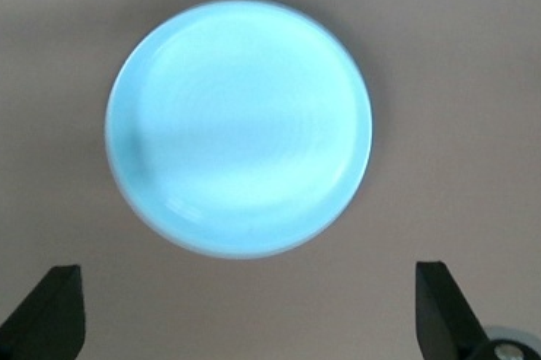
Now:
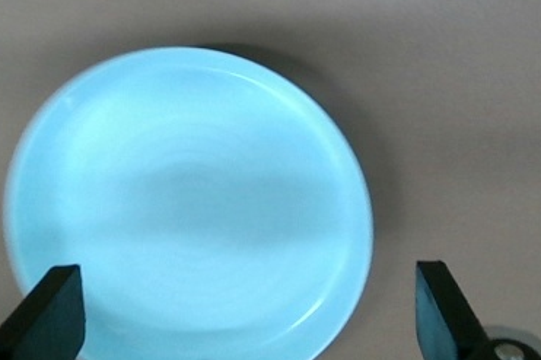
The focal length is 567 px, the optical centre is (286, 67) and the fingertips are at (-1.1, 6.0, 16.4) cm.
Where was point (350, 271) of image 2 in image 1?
[354, 164]
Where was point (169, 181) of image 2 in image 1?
[223, 102]
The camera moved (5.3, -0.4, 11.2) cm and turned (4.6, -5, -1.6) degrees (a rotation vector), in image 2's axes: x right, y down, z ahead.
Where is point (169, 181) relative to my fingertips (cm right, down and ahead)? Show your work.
Match in image 1: (223, 102)
Lens distortion: small
Without the rotation = (223, 102) rotated by (-4.6, 5, 1.6) degrees = (271, 147)
Shift in x = 271 - 169 = 102 px
Pixels from centre = 271 - 286 = -15 px
Depth = (focal length * move right - pixels from centre * move ahead) / shift = (567 * 5.3 - (-15) * 11.2) / 102 = (3005.1 - (-168)) / 102 = 3173.1 / 102 = 31.1 cm
Right of the camera = (x - centre x) * depth / focal length = (169 - 286) * 31.1 / 567 = -6.4 cm
Down from the camera = (y - centre y) * depth / focal length = (181 - 67) * 31.1 / 567 = 6.3 cm
From the fingertips = (right, down, depth) - fingertips = (-6.4, 6.3, 31.1) - (-1.1, 6.0, 16.4) = (-5.3, 0.3, 14.7) cm
Between the fingers? no
